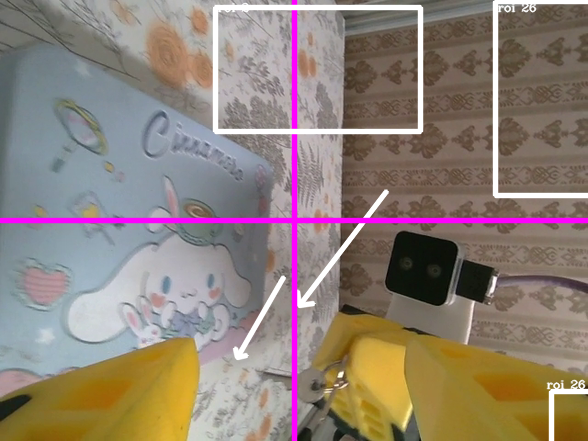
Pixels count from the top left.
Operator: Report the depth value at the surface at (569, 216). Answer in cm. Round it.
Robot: 60 cm
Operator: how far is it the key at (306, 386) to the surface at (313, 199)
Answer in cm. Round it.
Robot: 42 cm
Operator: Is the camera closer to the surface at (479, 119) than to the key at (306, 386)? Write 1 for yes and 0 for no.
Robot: 0
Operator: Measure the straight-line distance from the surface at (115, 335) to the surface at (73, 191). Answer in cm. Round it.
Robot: 6 cm
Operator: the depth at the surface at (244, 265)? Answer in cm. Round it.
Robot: 23 cm
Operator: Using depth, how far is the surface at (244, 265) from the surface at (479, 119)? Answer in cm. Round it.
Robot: 60 cm
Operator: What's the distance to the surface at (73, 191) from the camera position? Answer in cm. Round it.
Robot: 12 cm
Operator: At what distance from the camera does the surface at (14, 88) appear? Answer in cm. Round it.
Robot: 11 cm
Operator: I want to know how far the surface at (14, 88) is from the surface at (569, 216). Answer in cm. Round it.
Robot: 74 cm
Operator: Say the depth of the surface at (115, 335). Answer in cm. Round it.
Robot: 14 cm
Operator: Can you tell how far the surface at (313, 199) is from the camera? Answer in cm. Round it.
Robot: 57 cm
